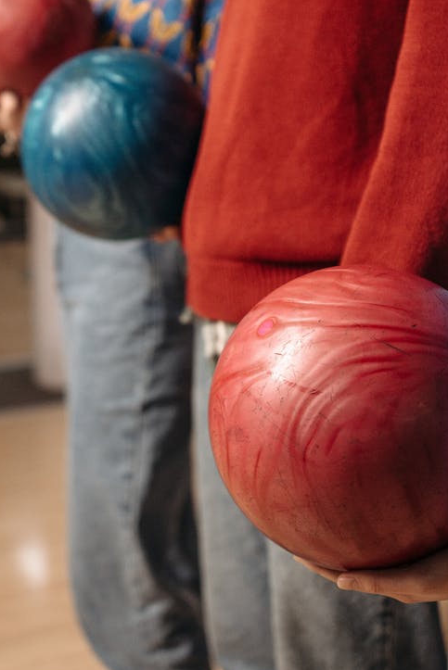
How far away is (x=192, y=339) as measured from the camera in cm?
153

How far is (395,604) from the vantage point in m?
1.09

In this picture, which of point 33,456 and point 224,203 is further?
point 33,456

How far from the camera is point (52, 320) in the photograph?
3703mm

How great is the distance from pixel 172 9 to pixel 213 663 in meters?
1.37

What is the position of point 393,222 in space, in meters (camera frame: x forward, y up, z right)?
(0.89, 0.09, 0.14)

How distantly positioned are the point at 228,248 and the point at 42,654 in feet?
4.51

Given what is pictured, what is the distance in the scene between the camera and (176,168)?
1.18m

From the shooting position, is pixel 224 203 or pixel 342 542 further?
pixel 224 203

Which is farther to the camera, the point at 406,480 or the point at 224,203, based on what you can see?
the point at 224,203

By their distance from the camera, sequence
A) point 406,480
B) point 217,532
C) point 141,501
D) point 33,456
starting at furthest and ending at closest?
point 33,456
point 141,501
point 217,532
point 406,480

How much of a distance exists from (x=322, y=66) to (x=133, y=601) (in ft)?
2.97

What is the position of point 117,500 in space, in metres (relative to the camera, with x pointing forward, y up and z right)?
(1.55, -0.24, -0.15)

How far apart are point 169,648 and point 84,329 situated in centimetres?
49

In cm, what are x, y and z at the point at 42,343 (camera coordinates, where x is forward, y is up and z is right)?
(377, -3, -64)

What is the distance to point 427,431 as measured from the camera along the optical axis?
702 millimetres

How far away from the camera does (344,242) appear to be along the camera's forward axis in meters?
0.98

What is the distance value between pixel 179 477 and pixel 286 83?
767 millimetres

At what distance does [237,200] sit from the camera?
103 centimetres

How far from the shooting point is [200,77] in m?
1.34

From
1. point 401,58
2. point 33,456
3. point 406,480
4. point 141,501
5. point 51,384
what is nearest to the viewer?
point 406,480

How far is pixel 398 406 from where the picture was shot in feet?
2.30

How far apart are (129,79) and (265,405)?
0.56 metres
